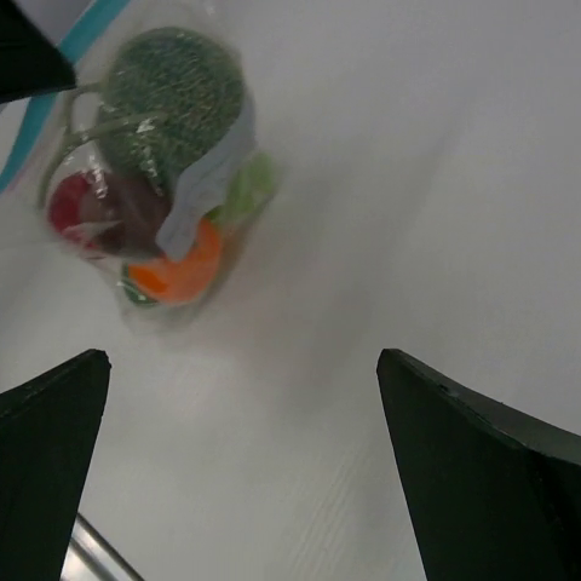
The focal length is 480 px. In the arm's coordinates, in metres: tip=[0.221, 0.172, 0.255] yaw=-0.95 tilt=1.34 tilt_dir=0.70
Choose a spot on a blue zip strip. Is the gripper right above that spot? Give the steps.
Blue zip strip: at (40, 108)
Spot straight below the gripper: (347, 454)
Error right in the image ≈ -0.135 m
Error up in the image ≈ 0.171 m
Image right, in the arm's axes = (cos(yaw), sin(yaw)) = (cos(-0.95), sin(-0.95)) = (0.582, -0.813)
Image up, in the arm's axes = (-sin(yaw), cos(yaw)) = (0.813, 0.582)
Move = error right * image right + error up * image up = -0.135 * (0.582, -0.813) + 0.171 * (0.813, 0.582) = (0.060, 0.209) m
Target = tip + move = (0.221, 0.172) + (0.060, 0.209) = (0.281, 0.381) m
Distance to move = sqrt(0.060^2 + 0.209^2) = 0.217 m
Lined up (within 0.02 m)? 0.217 >= 0.02, so no
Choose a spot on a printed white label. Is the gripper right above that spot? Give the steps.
Printed white label: at (203, 182)
Spot straight below the gripper: (347, 454)
Error right in the image ≈ -0.068 m
Error up in the image ≈ 0.169 m
Image right, in the arm's axes = (cos(yaw), sin(yaw)) = (cos(-0.95), sin(-0.95)) = (0.582, -0.813)
Image up, in the arm's axes = (-sin(yaw), cos(yaw)) = (0.813, 0.582)
Move = error right * image right + error up * image up = -0.068 * (0.582, -0.813) + 0.169 * (0.813, 0.582) = (0.098, 0.154) m
Target = tip + move = (0.221, 0.172) + (0.098, 0.154) = (0.319, 0.326) m
Distance to move = sqrt(0.098^2 + 0.154^2) = 0.183 m
Lined up (within 0.02 m)? 0.183 >= 0.02, so no
